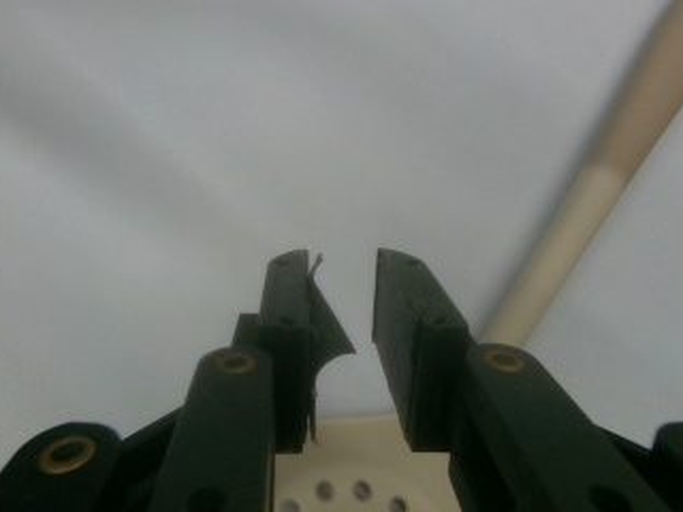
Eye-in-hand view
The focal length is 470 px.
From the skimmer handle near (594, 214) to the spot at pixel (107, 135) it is 19.5 cm.
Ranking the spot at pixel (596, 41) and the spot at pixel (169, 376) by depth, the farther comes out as the spot at pixel (596, 41).
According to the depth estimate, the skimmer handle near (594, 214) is 18.0 cm from the camera.
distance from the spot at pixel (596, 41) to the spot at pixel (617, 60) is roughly 1.2 cm
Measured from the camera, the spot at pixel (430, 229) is 18.6 cm away.
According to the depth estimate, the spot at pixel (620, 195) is 18.3 cm from the camera.
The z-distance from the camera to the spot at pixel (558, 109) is 19.8 cm.
